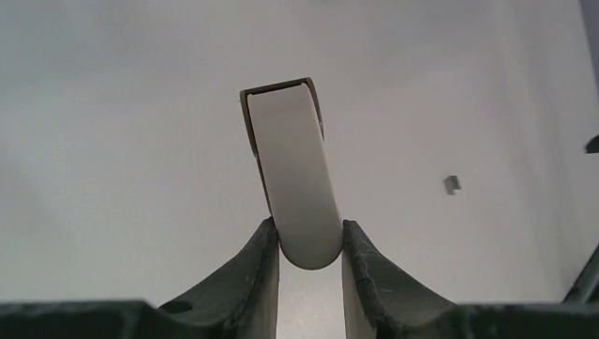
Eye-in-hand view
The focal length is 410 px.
Question: Distance of the point at (439, 95) from the lens?
Answer: about 40.9 cm

Question: For the point at (211, 261) and the point at (415, 74), which is farther from the camera?
Answer: the point at (415, 74)

Question: Looking at this photo, is the point at (182, 46) or the point at (460, 161) farther from where the picture was taken?
Answer: the point at (460, 161)

Question: Depth of the point at (246, 269) from the viewer?
Answer: about 9.6 cm

Question: What's the depth of the point at (245, 14) in this frame?
Answer: about 28.6 cm

